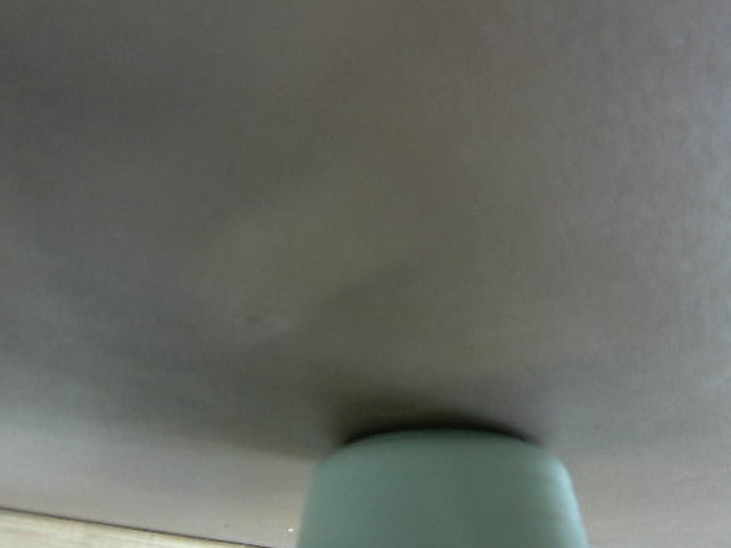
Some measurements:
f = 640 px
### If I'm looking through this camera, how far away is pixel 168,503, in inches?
Pixel 168,503 sits about 9 in away.

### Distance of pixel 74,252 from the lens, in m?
I'd estimate 0.08 m.

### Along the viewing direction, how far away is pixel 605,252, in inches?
Roughly 3 in.

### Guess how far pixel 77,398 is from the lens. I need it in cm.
13 cm from the camera.

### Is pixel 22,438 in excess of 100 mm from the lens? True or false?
true

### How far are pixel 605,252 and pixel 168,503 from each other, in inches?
That's roughly 8 in.

